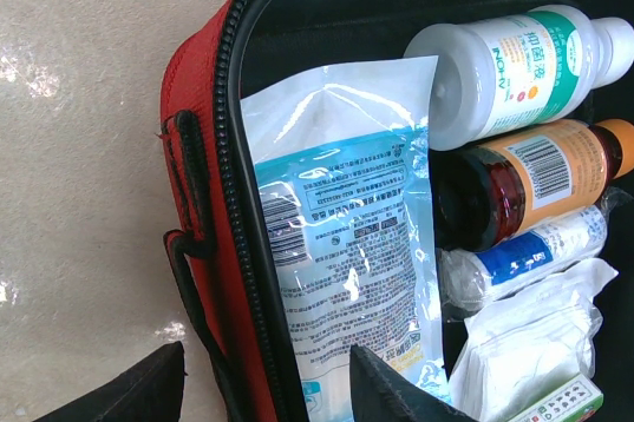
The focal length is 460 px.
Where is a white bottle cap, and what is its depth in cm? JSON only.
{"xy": [620, 38], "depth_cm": 19.0}
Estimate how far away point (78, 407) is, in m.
0.092
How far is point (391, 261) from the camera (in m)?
0.192
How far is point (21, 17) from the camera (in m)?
0.148
